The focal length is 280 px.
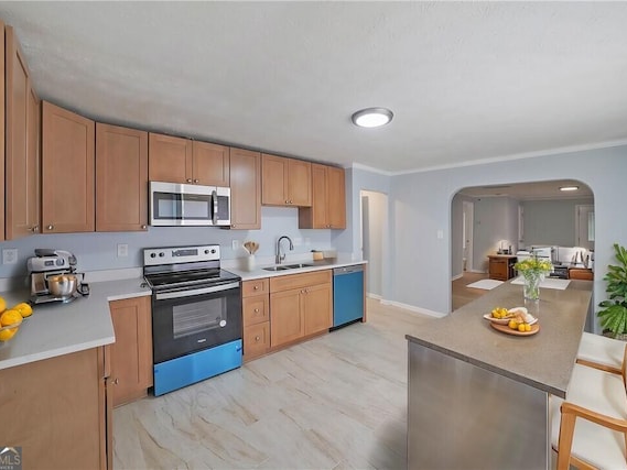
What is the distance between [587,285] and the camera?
2.88 m

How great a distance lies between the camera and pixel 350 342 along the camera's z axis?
3.43m

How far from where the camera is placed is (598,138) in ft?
9.74

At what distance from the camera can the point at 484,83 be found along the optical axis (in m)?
1.80

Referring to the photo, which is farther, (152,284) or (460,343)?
(152,284)

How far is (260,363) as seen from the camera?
2.88m

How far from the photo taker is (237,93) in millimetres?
1877

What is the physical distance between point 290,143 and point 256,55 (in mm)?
1603

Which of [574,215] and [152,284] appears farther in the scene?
[574,215]

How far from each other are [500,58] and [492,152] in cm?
235

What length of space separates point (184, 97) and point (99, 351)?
1.65m

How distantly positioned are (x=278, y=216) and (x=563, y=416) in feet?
10.4

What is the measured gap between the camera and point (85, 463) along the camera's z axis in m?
1.24

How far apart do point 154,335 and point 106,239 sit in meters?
1.03

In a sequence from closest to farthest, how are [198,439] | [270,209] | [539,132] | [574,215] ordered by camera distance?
[198,439] → [539,132] → [270,209] → [574,215]

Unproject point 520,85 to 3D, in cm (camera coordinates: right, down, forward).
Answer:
(131, -95, 183)

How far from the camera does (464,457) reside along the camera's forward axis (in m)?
1.32

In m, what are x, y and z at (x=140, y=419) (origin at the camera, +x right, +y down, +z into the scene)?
(-1.28, 1.36, 2.02)

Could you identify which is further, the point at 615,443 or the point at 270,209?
the point at 270,209

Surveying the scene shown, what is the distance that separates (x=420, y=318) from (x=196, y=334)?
3278mm

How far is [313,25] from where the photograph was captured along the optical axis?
4.13 feet

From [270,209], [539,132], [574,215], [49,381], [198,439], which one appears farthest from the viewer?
[574,215]

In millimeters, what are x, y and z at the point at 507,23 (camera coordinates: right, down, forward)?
(855, -936, 1275)
